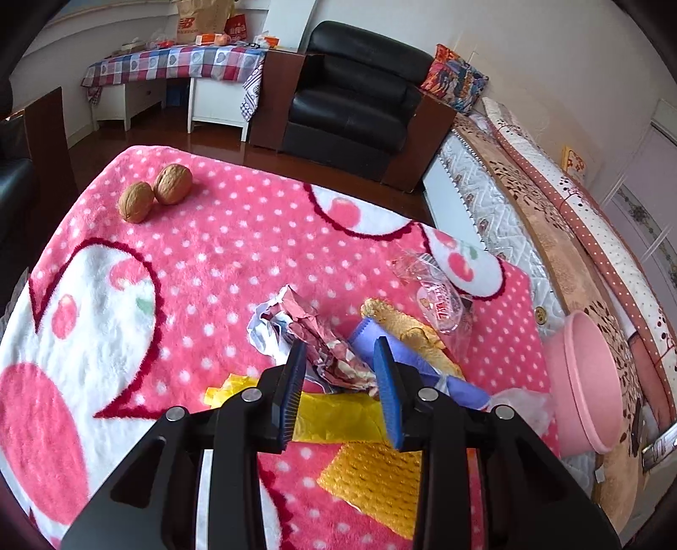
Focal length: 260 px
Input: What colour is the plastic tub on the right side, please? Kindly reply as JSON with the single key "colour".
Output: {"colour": "pink"}
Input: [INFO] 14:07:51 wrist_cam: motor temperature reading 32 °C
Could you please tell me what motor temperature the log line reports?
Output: 32 °C
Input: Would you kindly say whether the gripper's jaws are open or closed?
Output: Open
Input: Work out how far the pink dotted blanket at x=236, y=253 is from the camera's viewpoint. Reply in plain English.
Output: The pink dotted blanket at x=236, y=253 sits about 18.3 centimetres away.
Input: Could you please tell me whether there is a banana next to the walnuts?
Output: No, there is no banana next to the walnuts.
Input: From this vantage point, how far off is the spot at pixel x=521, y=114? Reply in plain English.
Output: Somewhere near 123.4 centimetres.
